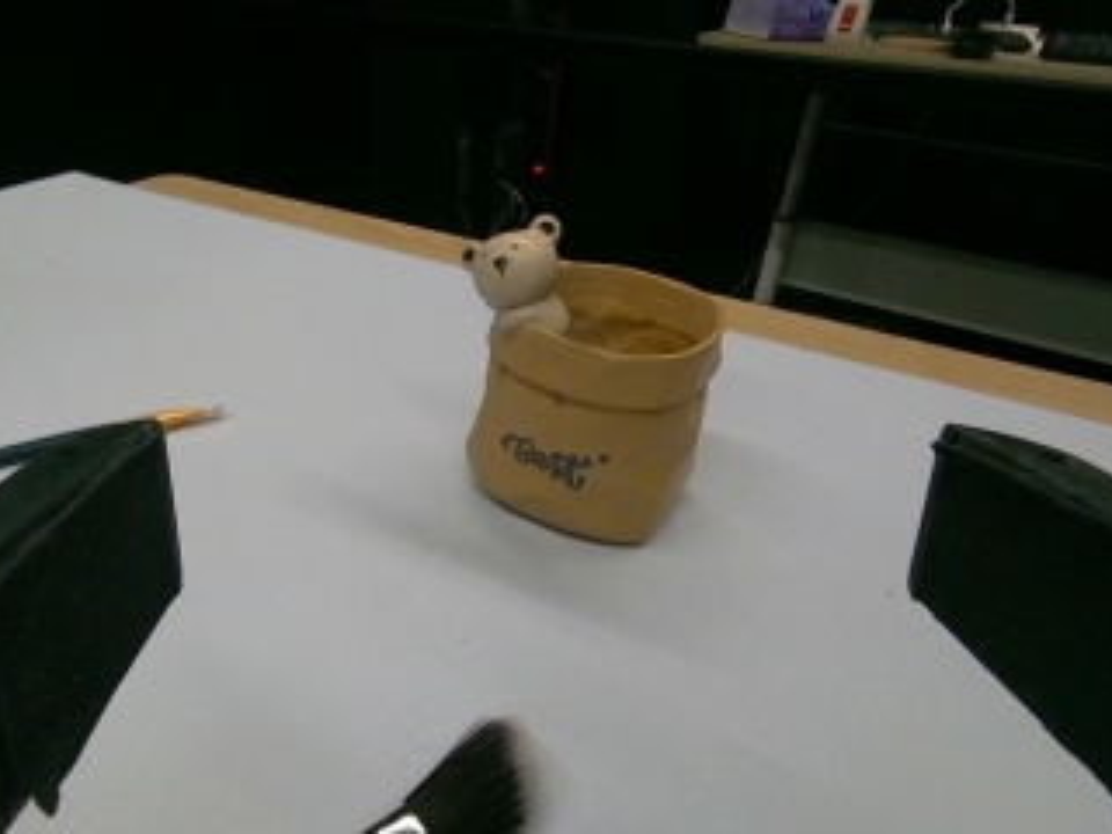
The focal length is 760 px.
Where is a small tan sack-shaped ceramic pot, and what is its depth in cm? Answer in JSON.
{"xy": [585, 432], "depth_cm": 24.2}
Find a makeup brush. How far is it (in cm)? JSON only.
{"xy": [467, 800], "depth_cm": 17.3}
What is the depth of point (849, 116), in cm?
144.5
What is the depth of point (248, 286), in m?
0.46
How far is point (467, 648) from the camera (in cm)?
22.8
